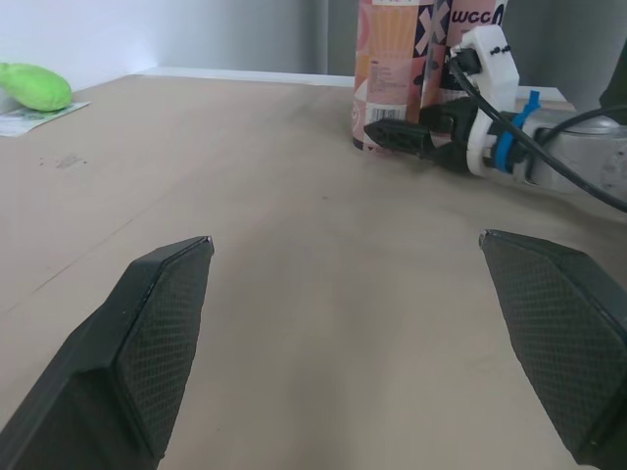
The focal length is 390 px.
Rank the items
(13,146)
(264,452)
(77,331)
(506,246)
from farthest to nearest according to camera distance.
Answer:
(13,146) > (264,452) > (506,246) > (77,331)

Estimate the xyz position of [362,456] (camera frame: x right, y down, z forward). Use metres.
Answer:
(0.019, 0.089, 0.151)

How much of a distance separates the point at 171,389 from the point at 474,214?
0.285 metres

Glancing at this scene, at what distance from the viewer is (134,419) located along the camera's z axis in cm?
6.1

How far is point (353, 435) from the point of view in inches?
6.24

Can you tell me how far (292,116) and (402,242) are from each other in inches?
11.55

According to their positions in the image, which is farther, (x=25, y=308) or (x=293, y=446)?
(x=25, y=308)

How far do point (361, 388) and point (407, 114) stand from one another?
0.282 m

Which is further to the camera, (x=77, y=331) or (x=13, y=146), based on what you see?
(x=13, y=146)

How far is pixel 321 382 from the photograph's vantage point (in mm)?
181

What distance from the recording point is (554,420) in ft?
0.238

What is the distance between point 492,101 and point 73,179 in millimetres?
383

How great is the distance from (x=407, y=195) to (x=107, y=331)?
30.0 cm

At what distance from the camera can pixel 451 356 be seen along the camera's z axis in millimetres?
191

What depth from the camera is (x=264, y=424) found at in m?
0.161

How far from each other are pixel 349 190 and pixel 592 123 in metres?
0.184

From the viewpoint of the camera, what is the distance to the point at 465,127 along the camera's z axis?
1.048ft

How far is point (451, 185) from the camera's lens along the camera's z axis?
348mm

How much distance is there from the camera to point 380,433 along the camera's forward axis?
15.9cm

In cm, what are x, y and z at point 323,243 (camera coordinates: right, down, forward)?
(0.6, 0.7, 27.7)

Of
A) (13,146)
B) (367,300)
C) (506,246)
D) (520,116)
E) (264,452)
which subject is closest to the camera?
(506,246)

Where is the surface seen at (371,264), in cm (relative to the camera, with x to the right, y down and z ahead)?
(3.8, 2.1, 25.5)

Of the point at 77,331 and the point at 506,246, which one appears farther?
the point at 506,246
